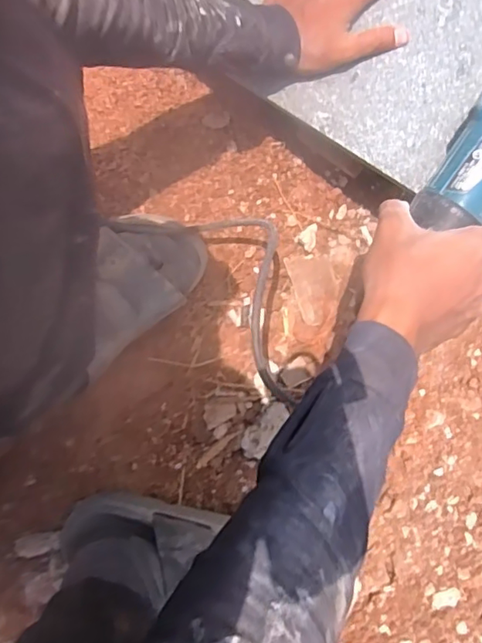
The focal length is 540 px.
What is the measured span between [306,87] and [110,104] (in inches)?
8.57

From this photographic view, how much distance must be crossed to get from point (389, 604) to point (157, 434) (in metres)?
0.270

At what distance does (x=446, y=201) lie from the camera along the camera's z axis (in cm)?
34.6

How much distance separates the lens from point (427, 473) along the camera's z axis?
0.521 m

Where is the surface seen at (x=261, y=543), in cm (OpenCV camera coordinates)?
(1.3, 9.3, 25.6)

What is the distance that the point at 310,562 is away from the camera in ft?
0.826

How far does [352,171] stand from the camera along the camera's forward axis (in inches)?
20.90

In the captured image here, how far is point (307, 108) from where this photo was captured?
0.454 meters

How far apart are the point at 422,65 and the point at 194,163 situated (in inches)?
9.78

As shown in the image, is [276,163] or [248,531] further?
[276,163]

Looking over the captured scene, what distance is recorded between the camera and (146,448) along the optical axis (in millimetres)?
583

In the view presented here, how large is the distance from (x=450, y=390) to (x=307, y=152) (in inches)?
11.08

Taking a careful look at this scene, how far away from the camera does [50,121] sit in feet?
0.526

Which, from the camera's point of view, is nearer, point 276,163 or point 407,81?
point 407,81

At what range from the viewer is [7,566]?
59.2 cm

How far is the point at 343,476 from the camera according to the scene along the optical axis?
0.882 ft

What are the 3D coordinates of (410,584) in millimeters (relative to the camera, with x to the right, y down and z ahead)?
(163, 236, 519)

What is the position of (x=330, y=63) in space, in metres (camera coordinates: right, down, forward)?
(0.080, -0.230, 0.436)

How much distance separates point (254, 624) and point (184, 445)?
1.132 feet

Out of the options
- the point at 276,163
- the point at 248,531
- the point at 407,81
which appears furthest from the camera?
the point at 276,163

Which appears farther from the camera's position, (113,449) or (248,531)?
(113,449)

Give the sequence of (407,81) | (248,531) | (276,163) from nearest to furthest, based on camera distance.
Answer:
(248,531) → (407,81) → (276,163)

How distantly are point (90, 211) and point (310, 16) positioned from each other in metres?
0.320
